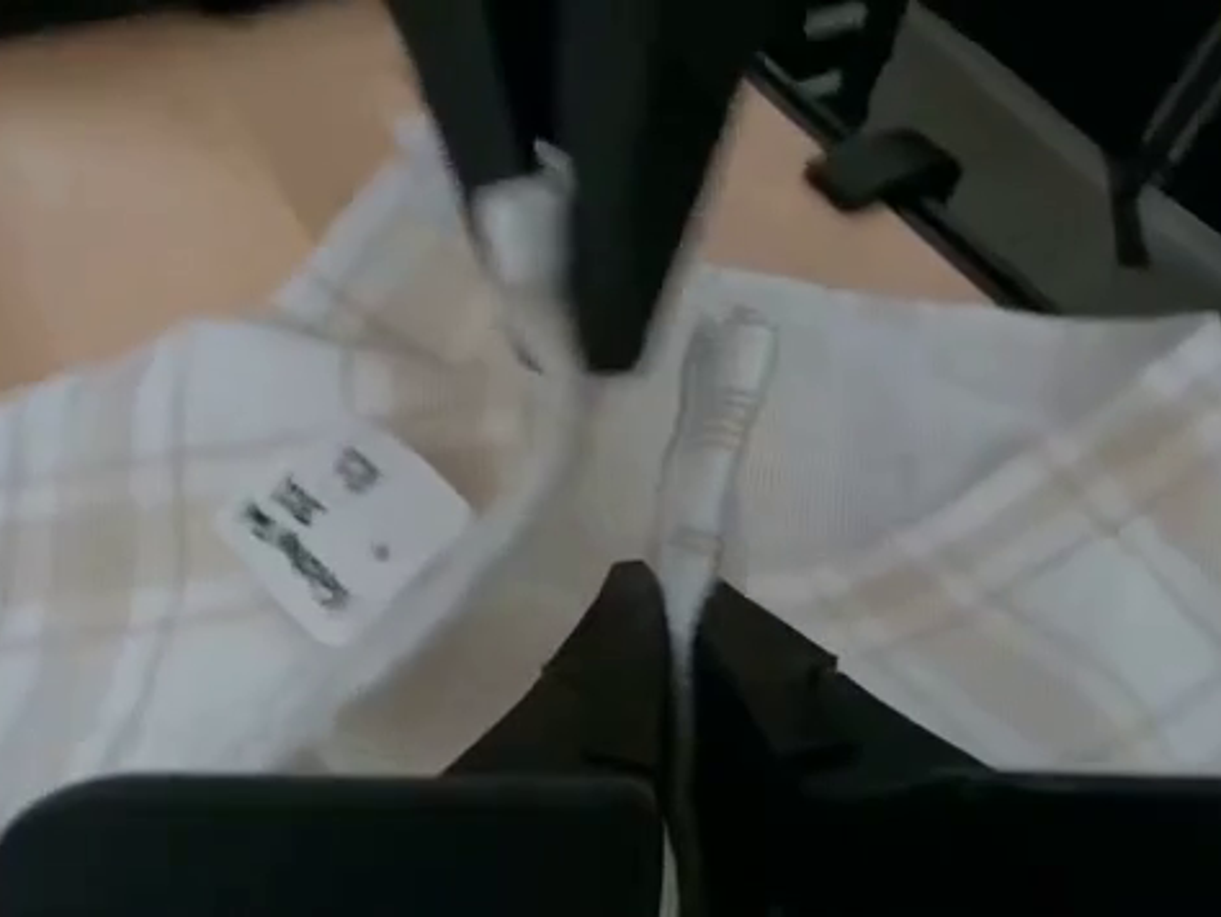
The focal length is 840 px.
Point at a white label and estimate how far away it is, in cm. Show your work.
Location: (336, 531)
Edge pixels: (271, 592), (411, 452)
Span in pixels = √((411 − 271)² + (592 − 452)²) = 198 px
Actual span ≈ 4.0 cm
Depth = focal length × actual span / span in pixels = 840 × 4.0 / 198 = 17.0 cm
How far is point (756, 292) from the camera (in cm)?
26.2
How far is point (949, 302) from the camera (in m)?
0.268
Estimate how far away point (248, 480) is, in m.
0.194
